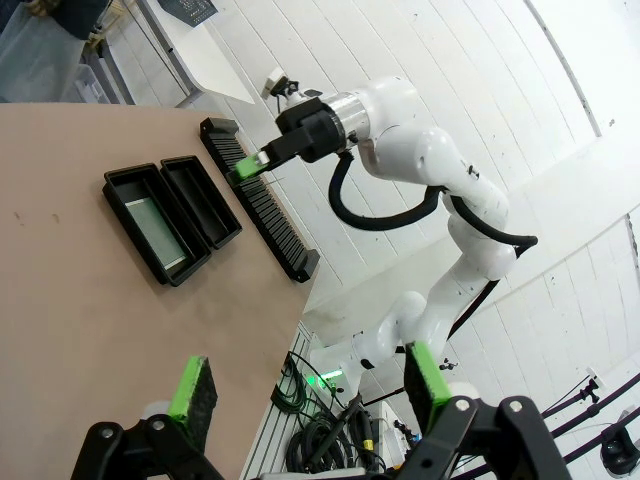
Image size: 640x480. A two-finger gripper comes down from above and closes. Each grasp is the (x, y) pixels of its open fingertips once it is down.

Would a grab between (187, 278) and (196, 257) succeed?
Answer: No

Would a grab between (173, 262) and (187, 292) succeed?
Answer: Yes

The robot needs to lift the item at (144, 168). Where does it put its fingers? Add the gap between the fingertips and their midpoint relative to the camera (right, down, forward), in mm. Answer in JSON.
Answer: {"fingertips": [[181, 254], [203, 281]], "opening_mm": 57, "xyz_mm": [-201, 37, 550]}

